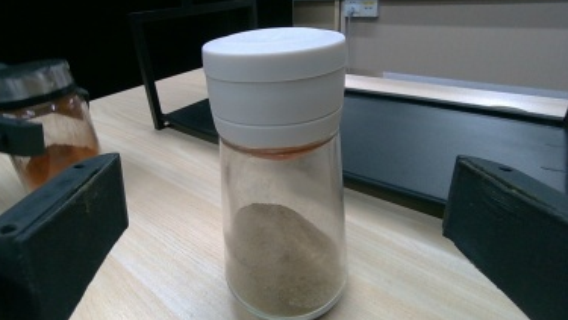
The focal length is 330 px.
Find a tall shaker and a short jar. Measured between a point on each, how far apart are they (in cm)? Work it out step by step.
Tall shaker: at (276, 170), depth ≈ 13.6 cm
Short jar: at (46, 122), depth ≈ 24.0 cm
Gap in the image plane ≈ 16.3 cm
Depth gap = 24.0 − 13.6 = 10.4 cm
Total distance = √(gap in the image plane² + depth gap²) = √(16.3² + 10.4²) = 19.3 cm
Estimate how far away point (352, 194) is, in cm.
28.3
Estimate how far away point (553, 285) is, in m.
0.064
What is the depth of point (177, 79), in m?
0.664
